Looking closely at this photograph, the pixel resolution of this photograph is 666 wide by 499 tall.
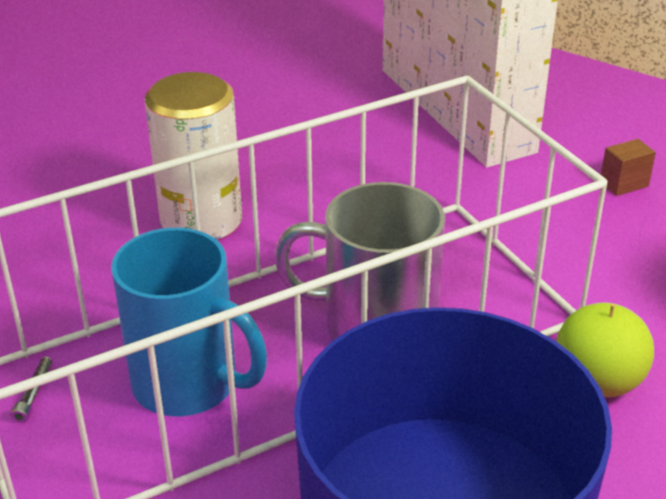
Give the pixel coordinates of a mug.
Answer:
(147, 316)

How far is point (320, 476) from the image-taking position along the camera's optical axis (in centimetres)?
55.4

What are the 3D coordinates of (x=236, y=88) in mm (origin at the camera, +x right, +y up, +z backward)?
(-94, 157, -1059)

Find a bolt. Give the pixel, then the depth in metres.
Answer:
[29,396], 0.720 metres

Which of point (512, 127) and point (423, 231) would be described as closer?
point (423, 231)

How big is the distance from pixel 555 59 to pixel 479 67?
0.723ft

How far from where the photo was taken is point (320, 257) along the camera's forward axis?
2.785ft

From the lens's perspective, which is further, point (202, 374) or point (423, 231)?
point (423, 231)

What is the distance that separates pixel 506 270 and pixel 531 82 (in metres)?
0.178

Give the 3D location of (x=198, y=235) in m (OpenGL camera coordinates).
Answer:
(-0.087, 0.009, -0.706)

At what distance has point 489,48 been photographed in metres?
0.887

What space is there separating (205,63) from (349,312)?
0.451m

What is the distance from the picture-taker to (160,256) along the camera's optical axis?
71.9 cm

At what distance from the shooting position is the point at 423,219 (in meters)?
0.760

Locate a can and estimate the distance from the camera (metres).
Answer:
(187,130), 0.794 metres

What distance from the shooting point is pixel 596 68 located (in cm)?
108.7

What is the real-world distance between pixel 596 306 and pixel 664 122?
35.3cm

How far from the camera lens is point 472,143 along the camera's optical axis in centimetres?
95.6

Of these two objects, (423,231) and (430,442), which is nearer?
(430,442)

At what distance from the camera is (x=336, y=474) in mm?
673
